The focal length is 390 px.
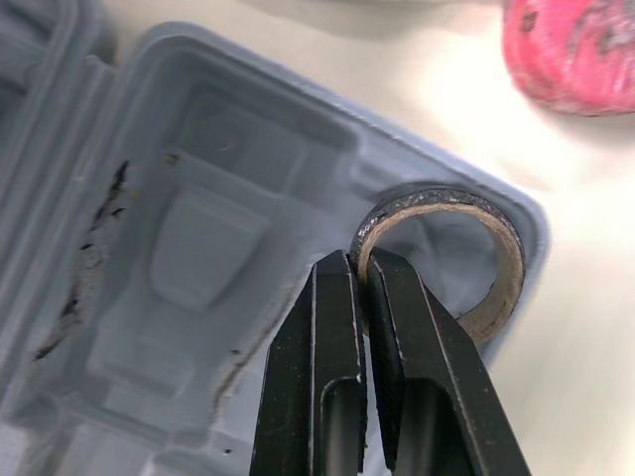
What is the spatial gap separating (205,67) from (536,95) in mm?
88

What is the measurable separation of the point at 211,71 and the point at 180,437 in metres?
0.102

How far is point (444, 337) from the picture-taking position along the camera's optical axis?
0.211 ft

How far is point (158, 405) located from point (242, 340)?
32 mm

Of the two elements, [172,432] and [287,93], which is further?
[172,432]

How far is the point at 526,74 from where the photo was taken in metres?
0.102

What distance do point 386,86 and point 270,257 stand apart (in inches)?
2.21

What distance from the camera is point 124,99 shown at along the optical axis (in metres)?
0.090

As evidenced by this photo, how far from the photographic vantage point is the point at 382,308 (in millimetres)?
71

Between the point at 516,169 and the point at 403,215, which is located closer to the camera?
the point at 403,215

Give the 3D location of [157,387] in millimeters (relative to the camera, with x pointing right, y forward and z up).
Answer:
(-46, 112, -43)

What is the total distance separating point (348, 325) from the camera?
0.216ft

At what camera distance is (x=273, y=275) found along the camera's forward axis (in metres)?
0.107

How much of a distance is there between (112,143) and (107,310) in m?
0.045

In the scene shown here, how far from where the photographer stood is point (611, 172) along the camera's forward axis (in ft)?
0.364

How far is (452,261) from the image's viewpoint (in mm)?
102

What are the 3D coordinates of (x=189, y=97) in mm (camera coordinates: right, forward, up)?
(-34, 101, 37)

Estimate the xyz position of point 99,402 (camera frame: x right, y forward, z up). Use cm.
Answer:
(-6.2, 10.9, -4.6)

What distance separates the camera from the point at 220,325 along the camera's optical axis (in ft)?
0.358

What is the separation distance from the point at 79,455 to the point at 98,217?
0.070m
